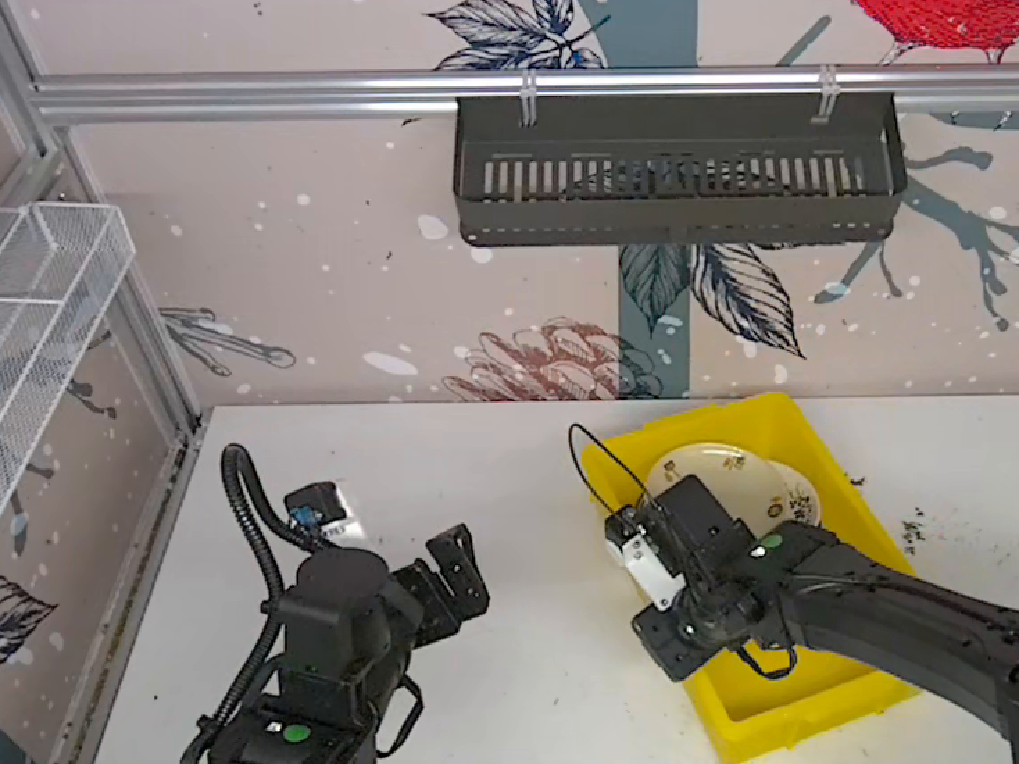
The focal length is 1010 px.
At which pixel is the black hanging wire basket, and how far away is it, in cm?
(537, 171), 96.9 cm
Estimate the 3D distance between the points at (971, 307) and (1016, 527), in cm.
26.9
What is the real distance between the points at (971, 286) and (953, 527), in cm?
28.4
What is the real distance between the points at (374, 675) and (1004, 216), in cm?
85.5
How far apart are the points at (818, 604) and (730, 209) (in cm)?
58.2
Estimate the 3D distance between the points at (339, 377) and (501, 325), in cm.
22.3
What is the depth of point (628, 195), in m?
1.09
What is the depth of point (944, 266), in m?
1.16
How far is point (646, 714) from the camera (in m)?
0.98
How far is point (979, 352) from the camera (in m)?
1.25
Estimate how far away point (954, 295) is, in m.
1.18
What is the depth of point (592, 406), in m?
1.29
